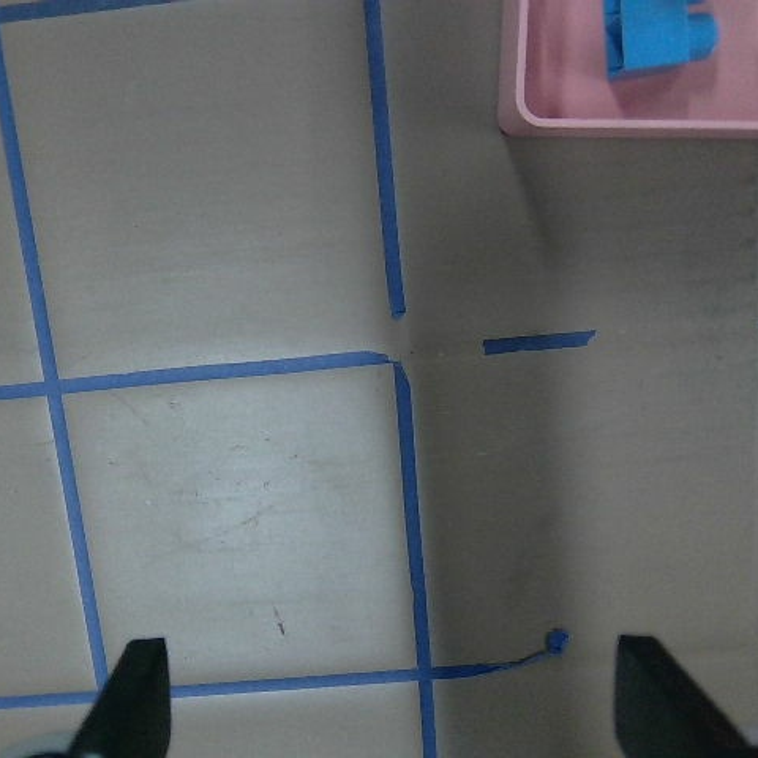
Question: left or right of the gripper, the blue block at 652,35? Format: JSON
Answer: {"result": "right"}

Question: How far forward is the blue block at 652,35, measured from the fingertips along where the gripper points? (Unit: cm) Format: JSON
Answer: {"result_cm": 28.5}

